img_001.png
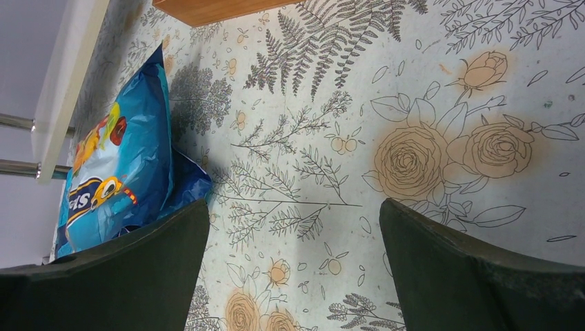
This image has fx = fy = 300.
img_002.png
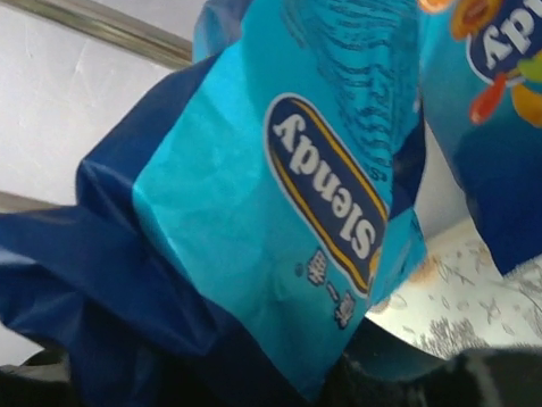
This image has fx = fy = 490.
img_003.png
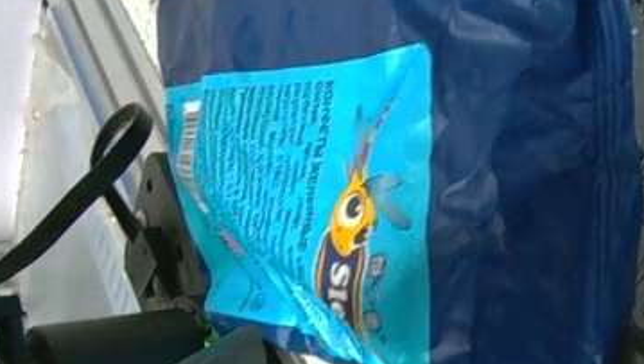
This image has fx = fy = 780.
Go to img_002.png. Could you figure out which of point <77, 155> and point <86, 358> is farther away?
point <77, 155>
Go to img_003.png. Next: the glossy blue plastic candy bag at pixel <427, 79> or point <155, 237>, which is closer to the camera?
glossy blue plastic candy bag at pixel <427, 79>
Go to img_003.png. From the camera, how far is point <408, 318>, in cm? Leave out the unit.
13.8
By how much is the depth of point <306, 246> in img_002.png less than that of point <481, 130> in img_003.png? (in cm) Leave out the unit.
4.6
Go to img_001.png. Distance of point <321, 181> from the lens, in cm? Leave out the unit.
19.8
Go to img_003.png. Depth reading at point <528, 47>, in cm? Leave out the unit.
12.2
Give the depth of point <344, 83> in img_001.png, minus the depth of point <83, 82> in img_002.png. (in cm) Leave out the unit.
-20.0
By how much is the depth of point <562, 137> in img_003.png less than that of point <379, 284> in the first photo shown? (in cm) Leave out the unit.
4.2
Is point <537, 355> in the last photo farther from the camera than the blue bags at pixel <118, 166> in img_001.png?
no
